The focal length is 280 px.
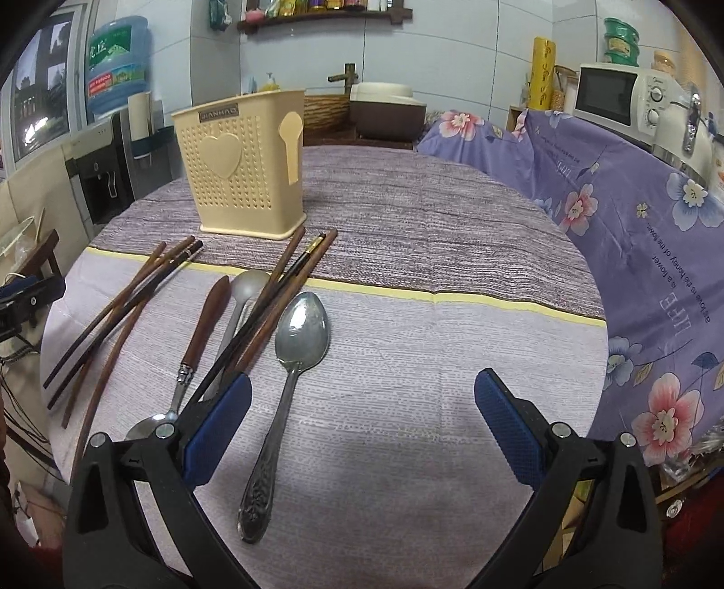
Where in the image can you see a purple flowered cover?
[656, 218]

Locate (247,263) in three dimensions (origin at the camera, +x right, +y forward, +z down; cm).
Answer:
(-11.1, 25.3, -2.8)

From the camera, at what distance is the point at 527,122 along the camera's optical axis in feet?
2.648

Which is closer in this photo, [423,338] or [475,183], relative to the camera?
[423,338]

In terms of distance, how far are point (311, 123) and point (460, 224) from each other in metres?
0.712

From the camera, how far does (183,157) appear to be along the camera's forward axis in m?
0.238

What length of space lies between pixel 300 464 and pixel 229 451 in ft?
0.136

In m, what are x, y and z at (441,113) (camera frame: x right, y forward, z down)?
(0.278, 0.806, -0.628)

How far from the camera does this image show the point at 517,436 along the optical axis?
6.8 centimetres

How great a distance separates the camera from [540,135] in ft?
2.451

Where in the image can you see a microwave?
[620, 98]

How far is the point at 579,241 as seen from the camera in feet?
1.746

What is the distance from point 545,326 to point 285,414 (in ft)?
0.674

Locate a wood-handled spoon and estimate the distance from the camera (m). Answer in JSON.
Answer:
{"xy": [199, 335], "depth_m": 0.175}

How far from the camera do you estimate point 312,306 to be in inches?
7.10

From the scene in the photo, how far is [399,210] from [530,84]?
110.0cm

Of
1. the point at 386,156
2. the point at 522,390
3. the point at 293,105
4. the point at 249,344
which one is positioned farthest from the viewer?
the point at 386,156

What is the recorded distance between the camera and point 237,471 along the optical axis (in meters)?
0.114

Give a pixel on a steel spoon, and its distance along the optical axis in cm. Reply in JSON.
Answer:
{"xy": [290, 376], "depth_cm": 16.0}

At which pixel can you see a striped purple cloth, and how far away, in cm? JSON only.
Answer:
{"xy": [430, 236], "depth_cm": 29.8}

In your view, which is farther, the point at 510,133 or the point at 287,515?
the point at 510,133

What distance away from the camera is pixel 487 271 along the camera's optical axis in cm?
24.8
